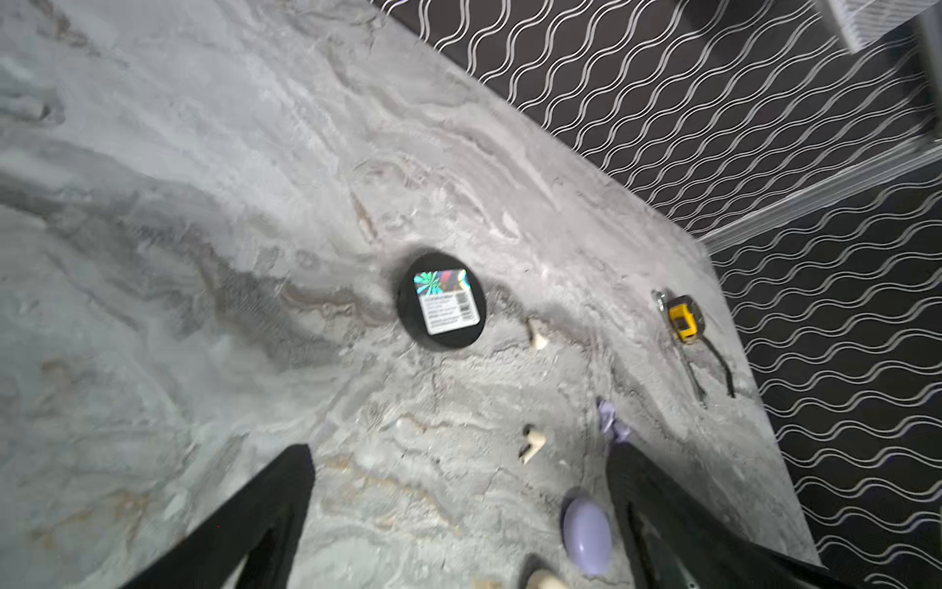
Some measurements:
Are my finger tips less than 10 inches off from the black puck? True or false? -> true
